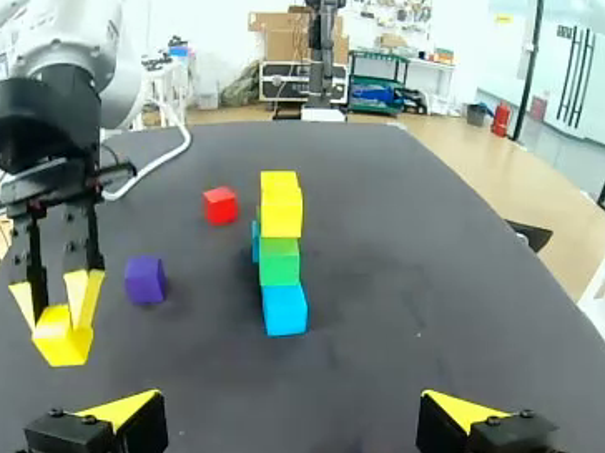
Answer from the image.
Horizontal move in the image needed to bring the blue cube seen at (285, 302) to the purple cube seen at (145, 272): left.
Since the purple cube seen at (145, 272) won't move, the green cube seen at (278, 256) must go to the left in the image to meet it.
